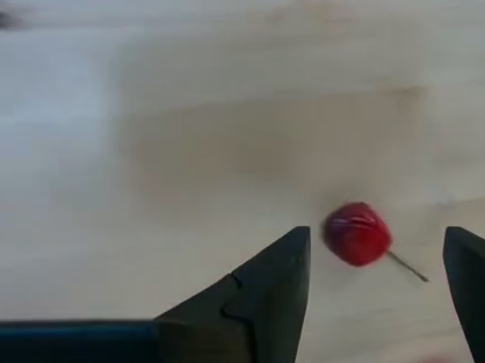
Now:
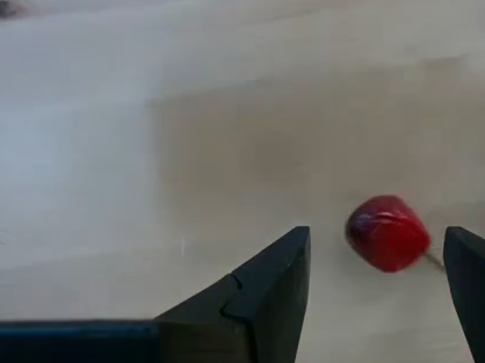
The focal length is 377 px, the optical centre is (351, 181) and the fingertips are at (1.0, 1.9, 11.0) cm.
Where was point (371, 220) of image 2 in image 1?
[347, 224]
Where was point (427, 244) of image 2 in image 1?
[390, 243]
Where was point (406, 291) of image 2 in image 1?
[371, 282]
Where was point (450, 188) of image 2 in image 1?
[404, 193]
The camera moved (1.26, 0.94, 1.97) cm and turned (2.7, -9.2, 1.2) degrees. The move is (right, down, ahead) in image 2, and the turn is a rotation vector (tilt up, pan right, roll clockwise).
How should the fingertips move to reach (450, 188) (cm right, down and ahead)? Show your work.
In image 1: (404, 193)
Lens distortion: small
With the camera's turn undone = (404, 193) rotated by (-2.7, 9.2, -1.2) degrees = (468, 210)
Shift in y = 210 - 188 = 22 px
Pixels from centre = 210 - 181 = 29 px
Depth = (focal length * move down - pixels from centre * move ahead) / shift = (377 * 0.94 - 29 * 1.97) / 22 = (354.38 - 57.13) / 22 = 297.25 / 22 = 13.5 cm
Right of the camera = (x - centre x) * depth / focal length = (450 - 351) * 13.5 / 377 = 3.5 cm
Down from the camera = (y - centre y) * depth / focal length = (188 - 181) * 13.5 / 377 = 0.3 cm
From the fingertips = (right, down, depth) - fingertips = (3.5, 0.3, 13.5) - (1.0, 1.9, 11.0) = (2.5, -1.6, 2.5) cm
Would closing now pinch that exact spot? no
